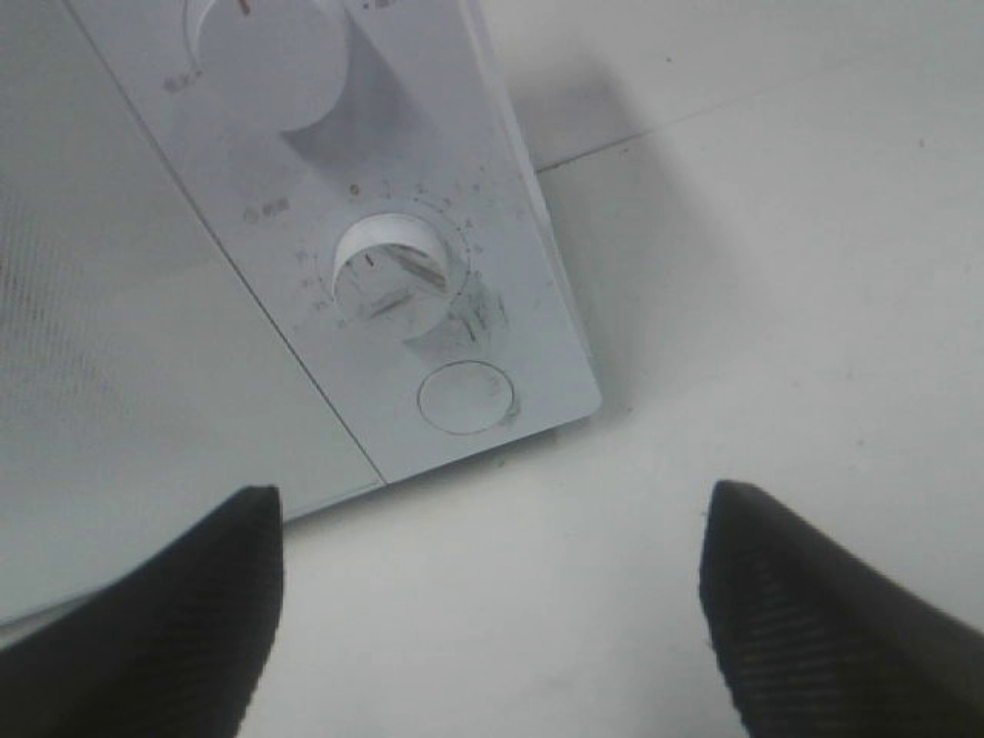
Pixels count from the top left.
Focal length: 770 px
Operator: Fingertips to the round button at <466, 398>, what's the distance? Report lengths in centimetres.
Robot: 16.4cm
